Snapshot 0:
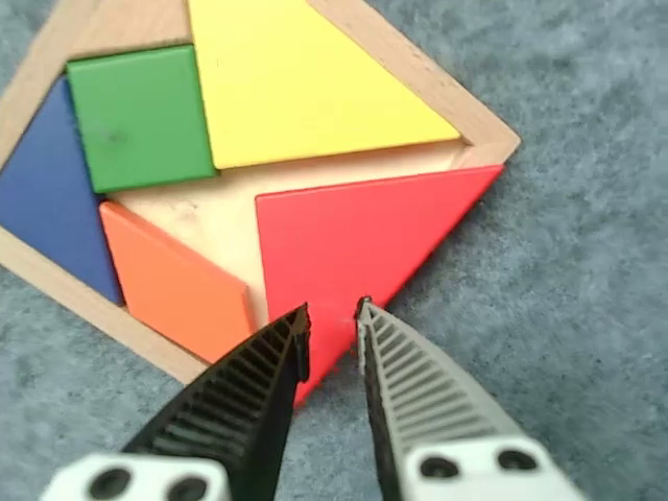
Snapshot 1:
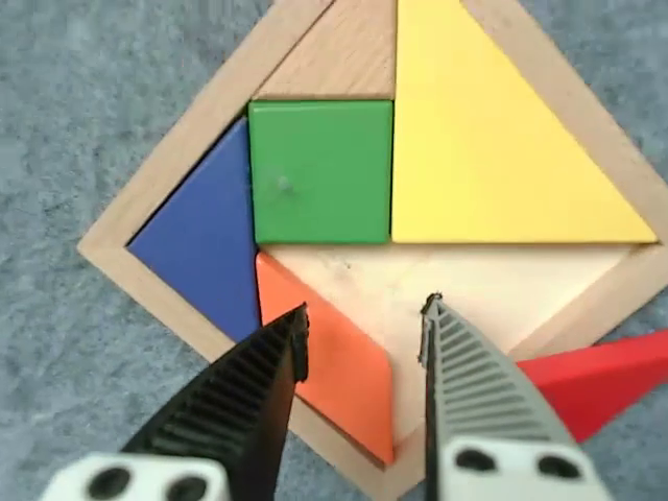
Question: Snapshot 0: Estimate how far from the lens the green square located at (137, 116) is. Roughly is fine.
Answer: approximately 0.13 m

